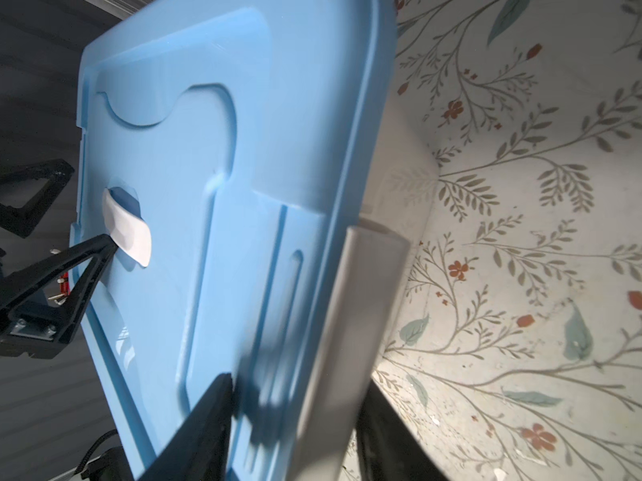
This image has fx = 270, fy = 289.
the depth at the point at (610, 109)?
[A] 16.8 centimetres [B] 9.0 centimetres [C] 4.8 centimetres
A
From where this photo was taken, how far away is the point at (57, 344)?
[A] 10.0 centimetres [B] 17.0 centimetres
B
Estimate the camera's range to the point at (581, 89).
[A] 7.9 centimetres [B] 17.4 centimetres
B
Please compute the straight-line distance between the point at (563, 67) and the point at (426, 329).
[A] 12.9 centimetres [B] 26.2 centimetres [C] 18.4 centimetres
C
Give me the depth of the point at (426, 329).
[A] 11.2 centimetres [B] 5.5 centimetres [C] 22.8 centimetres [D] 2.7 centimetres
C
